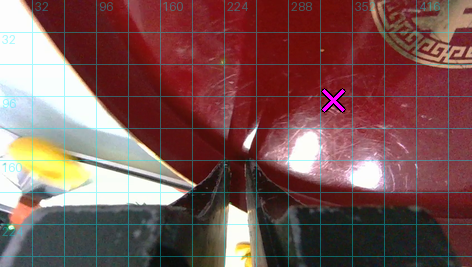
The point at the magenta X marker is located 2.7 inches from the end effector's fingertips.
